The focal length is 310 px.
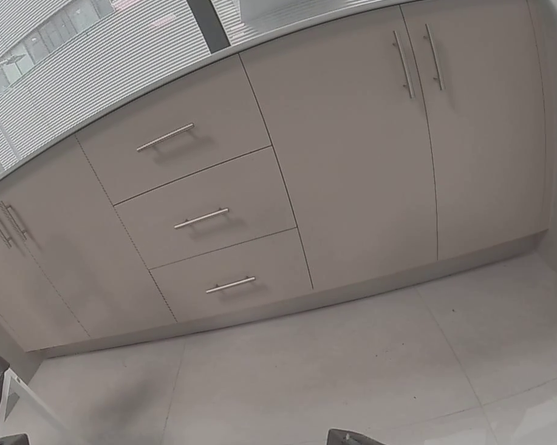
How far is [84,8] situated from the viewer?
96.2 centimetres

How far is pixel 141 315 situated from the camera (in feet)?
3.084

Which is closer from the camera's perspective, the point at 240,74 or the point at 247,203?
the point at 240,74

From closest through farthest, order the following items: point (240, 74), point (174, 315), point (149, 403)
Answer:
1. point (240, 74)
2. point (149, 403)
3. point (174, 315)

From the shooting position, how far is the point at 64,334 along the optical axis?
0.955 meters

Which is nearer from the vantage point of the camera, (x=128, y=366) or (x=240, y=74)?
(x=240, y=74)

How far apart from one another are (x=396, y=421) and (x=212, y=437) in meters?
0.450

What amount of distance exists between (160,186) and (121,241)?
0.695 feet

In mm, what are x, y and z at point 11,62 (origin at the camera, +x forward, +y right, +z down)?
(986, -1067, -772)

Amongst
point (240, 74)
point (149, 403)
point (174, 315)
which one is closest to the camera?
point (240, 74)

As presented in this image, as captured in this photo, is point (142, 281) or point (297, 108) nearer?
point (297, 108)

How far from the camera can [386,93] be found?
0.728m

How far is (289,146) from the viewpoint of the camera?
76.1 cm

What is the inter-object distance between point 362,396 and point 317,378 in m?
0.131

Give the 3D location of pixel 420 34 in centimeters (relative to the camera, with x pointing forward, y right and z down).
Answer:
(67.8, 33.8, -41.8)

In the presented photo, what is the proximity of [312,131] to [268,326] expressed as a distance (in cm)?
61.9

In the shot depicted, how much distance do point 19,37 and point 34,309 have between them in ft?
3.817

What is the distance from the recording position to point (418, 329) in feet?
2.830

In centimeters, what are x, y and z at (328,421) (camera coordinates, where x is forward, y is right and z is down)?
(66.9, 14.5, 45.2)

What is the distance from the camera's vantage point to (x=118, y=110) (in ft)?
2.229

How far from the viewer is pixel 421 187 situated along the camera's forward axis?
82.9 cm

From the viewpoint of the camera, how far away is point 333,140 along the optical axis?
0.765 m

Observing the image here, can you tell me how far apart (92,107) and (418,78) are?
115.6cm
